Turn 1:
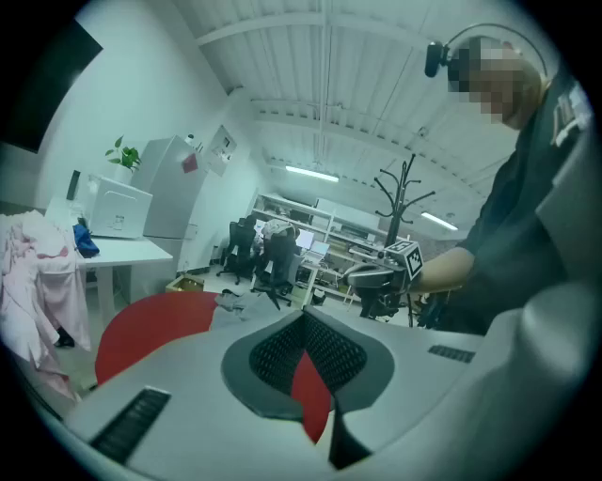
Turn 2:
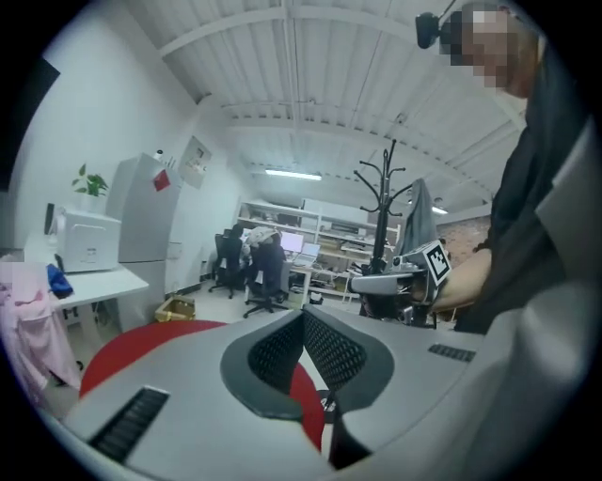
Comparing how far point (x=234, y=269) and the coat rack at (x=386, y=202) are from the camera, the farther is point (x=234, y=269).
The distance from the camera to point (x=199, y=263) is 1.96m.
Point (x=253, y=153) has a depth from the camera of 2.68m.
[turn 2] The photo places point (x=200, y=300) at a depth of 1.65m.
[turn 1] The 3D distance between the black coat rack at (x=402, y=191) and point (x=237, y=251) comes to 2.17m.
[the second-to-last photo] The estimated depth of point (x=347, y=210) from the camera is 4.10m.
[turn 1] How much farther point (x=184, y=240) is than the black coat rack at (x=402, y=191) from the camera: 0.78m.
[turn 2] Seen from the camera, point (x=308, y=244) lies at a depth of 2.57m.
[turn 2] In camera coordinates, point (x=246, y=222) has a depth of 3.11m.
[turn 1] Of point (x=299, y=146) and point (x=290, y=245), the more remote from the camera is point (x=299, y=146).
